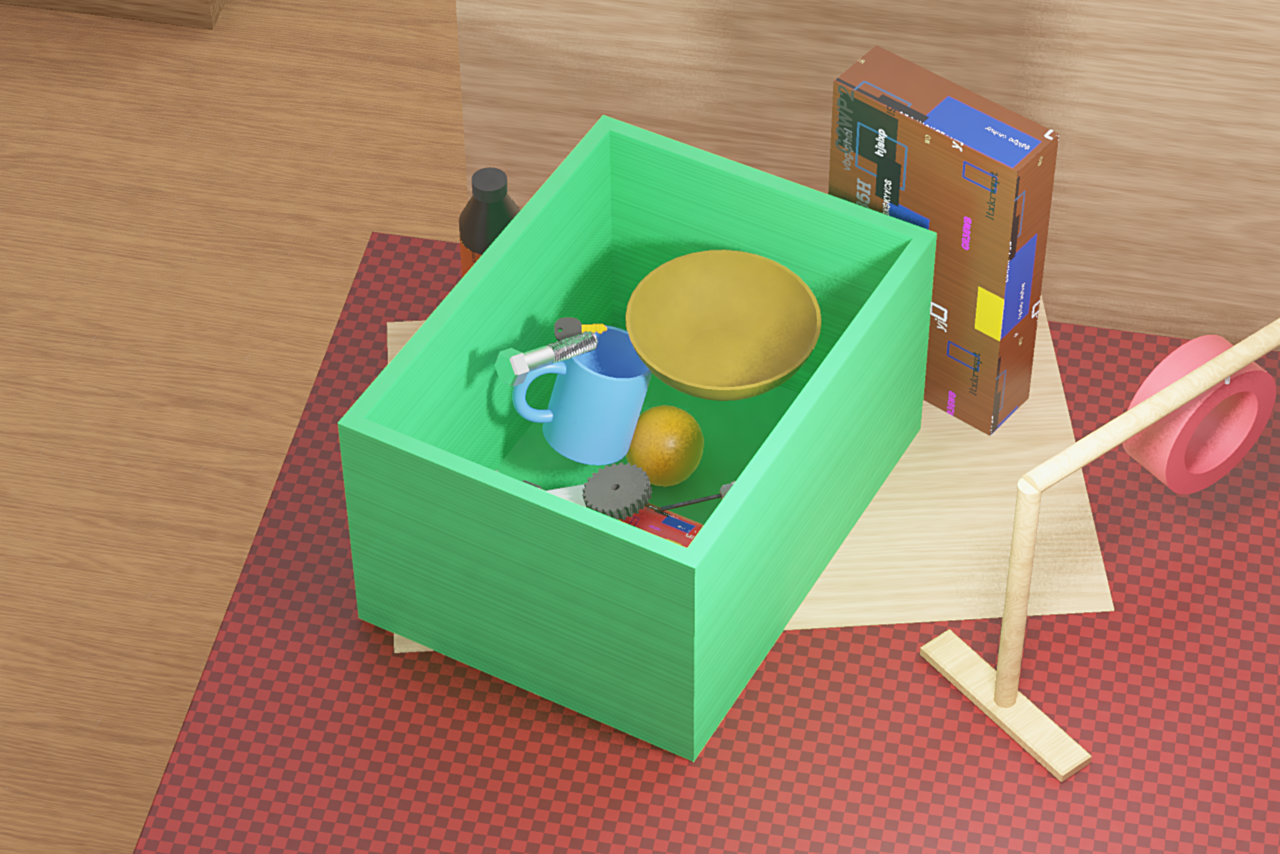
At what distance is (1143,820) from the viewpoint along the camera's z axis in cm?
236.3

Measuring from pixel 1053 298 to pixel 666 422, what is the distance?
763 mm

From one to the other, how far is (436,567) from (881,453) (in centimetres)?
39.4

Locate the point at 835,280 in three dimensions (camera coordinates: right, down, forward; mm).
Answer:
(158, -118, 2561)

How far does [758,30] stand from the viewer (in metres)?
3.030

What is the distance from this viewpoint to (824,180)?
3148mm

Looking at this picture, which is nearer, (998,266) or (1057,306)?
(998,266)

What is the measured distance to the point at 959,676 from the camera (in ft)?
8.022

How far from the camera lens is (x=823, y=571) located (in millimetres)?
2536

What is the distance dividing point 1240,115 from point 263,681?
1118 mm

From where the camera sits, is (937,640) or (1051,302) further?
(1051,302)

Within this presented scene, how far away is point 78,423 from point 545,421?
1.283 metres

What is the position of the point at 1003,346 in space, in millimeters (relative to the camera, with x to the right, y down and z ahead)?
(294, -65, 2571)

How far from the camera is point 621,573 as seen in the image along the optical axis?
2294 mm

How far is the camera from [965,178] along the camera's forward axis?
8.114ft

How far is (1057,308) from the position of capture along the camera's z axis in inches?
126.27

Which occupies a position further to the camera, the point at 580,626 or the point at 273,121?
the point at 273,121

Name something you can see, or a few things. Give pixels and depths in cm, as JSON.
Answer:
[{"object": "bolt", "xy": [523, 364], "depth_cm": 244.6}, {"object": "mug", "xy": [592, 400], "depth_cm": 249.8}]
